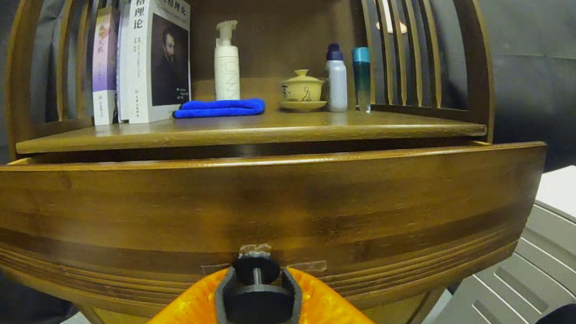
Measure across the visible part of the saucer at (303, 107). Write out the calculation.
Real size ≈ 7.8 cm
Opposite edges: (279, 106), (324, 105)
Apparent size = √((324 − 279)² + (106 − 105)²) = 45 px
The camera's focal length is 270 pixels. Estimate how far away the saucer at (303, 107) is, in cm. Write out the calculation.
Distance from the camera = focal length × real size / apparent size = 270 × 7.8 / 45 = 46.8 cm
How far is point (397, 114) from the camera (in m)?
0.396
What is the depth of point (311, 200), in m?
0.139
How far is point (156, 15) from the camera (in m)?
0.330
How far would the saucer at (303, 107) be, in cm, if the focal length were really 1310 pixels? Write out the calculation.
Distance from the camera = focal length × real size / apparent size = 1310 × 7.8 / 45 = 227.1 cm
